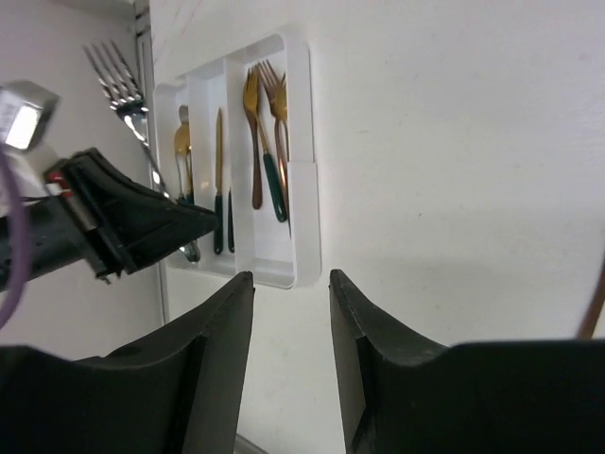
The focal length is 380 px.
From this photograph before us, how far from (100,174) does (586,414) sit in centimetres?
31.7

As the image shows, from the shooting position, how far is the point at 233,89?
45.0cm

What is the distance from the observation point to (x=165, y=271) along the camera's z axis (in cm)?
68.3

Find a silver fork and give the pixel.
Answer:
(115, 68)

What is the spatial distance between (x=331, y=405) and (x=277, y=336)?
0.104 m

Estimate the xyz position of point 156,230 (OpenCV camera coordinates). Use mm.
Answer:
(-126, 0, 317)

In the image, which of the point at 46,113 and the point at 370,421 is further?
the point at 46,113

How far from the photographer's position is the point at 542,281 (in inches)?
10.90

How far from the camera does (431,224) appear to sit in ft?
1.075

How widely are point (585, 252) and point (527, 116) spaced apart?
0.343 feet

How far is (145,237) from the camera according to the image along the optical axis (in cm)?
31.3

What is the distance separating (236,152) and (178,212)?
0.538ft

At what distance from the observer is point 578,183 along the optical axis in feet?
0.840

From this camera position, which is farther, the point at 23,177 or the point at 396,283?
the point at 396,283

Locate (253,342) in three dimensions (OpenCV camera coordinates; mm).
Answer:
(-68, 153, 506)

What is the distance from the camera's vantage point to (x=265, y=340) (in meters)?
0.490

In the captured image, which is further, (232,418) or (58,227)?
(58,227)

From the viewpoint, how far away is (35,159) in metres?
0.262
